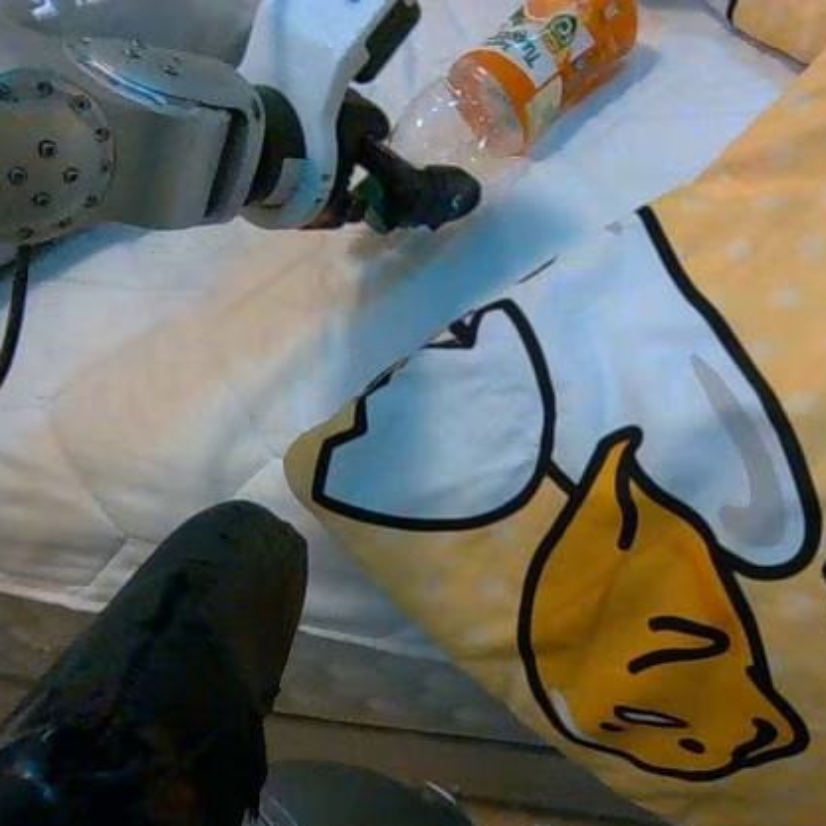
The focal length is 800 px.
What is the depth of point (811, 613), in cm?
28.7
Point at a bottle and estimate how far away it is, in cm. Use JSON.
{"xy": [557, 50], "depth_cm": 39.6}
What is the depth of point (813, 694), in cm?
29.8
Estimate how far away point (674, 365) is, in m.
0.312
